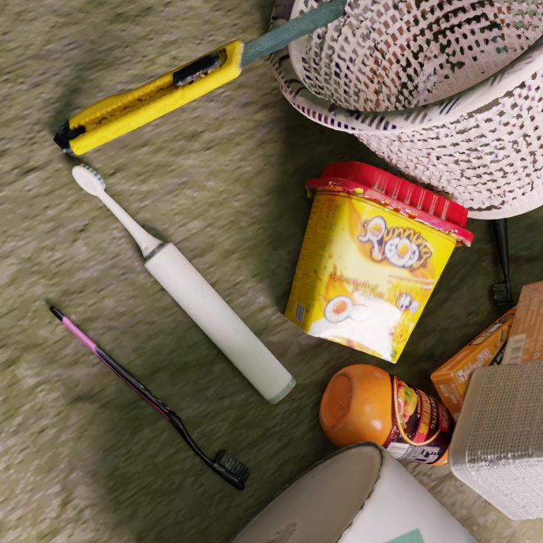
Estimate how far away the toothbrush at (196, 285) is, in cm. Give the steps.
Edge pixels: (78, 166), (285, 396)
Physical size across the view ≈ 22.4 cm
Size in the image = √((285 − 78)² + (396 − 166)²) = 309 px
Focal length ≈ 720 px
Depth = focal length × physical size / size in the image = 720 × 22.4 / 309 = 52.2 cm
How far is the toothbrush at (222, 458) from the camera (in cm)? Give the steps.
Edge pixels: (50, 311), (249, 477)
Physical size across the view ≈ 18.4 cm
Size in the image = √((249 − 50)² + (477 − 311)²) = 259 px
Depth = focal length × physical size / size in the image = 720 × 18.4 / 259 = 51.2 cm
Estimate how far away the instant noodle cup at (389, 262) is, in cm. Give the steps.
Edge pixels: (402, 178), (330, 341)
Physical size across the view ≈ 13.4 cm
Size in the image = √((402 − 330)² + (341 − 178)²) = 178 px
Depth = focal length × physical size / size in the image = 720 × 13.4 / 178 = 54.2 cm
